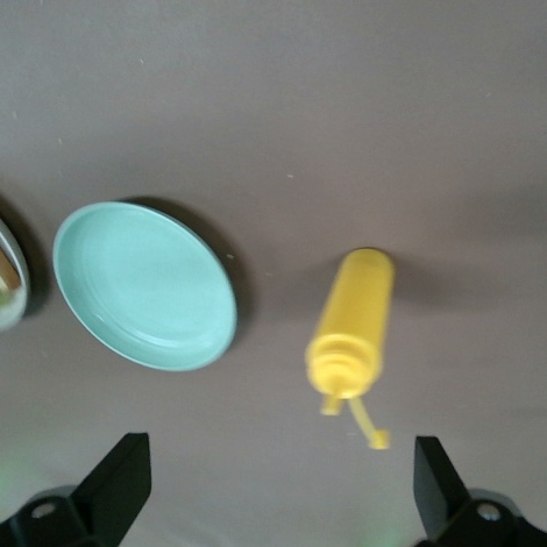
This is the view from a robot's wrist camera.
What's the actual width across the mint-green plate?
20.2 cm

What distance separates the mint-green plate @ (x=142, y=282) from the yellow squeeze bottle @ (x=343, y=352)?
28.4 cm

